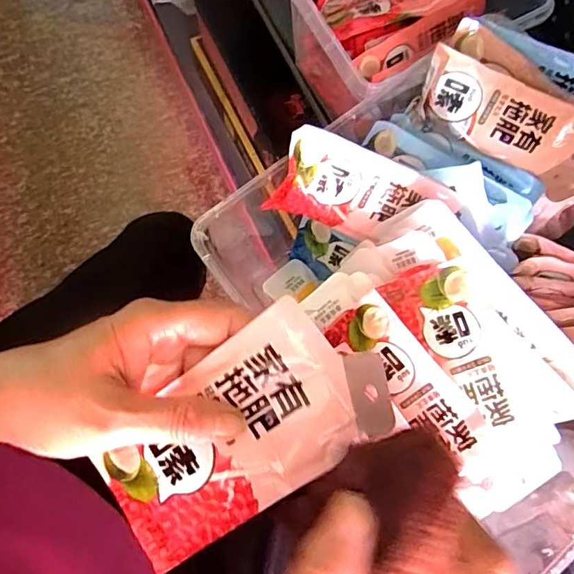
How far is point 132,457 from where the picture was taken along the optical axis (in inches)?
9.85

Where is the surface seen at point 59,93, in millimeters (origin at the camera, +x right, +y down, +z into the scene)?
(-514, -439, 1087)

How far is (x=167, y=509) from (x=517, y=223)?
31.3 cm

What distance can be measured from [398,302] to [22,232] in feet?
2.999

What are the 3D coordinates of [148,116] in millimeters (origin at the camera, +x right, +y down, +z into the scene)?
(-315, -389, 1094)

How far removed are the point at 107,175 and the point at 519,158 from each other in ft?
2.935

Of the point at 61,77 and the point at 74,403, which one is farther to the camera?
the point at 61,77

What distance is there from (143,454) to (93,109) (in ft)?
3.381

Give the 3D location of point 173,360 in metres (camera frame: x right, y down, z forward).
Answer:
(-0.054, 0.035, 0.238)

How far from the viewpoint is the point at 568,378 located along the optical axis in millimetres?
370

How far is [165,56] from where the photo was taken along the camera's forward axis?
1.122 m

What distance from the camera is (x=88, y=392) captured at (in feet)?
0.671

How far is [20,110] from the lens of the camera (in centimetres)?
107.1

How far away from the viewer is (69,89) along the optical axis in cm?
108.9

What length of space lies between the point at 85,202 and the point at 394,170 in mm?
856

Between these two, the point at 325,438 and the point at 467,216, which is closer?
the point at 325,438

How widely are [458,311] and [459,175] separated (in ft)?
0.323

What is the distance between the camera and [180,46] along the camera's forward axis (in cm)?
113.2

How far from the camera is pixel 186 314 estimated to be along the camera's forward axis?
22.9cm

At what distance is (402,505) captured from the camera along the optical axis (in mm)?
166

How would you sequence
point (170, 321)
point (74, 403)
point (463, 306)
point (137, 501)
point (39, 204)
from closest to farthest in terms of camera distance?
1. point (74, 403)
2. point (170, 321)
3. point (137, 501)
4. point (463, 306)
5. point (39, 204)

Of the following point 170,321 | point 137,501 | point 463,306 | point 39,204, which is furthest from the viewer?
point 39,204
